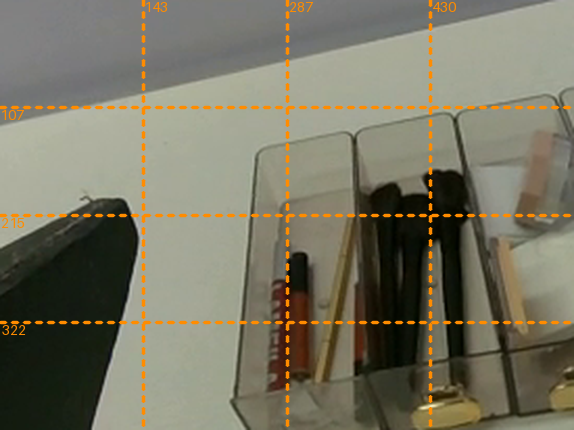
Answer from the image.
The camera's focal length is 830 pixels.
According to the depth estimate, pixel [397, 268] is 596 millimetres from the camera.
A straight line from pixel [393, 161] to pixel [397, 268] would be 93 millimetres long.
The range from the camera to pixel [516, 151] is 633 millimetres.
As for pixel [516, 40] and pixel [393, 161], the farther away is pixel [516, 40].
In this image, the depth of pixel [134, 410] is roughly 583 millimetres.
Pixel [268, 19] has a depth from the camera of 851 millimetres.
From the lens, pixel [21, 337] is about 112 millimetres away.
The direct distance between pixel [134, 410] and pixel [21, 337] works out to 489 millimetres.
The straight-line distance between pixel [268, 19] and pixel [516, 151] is 334 millimetres.
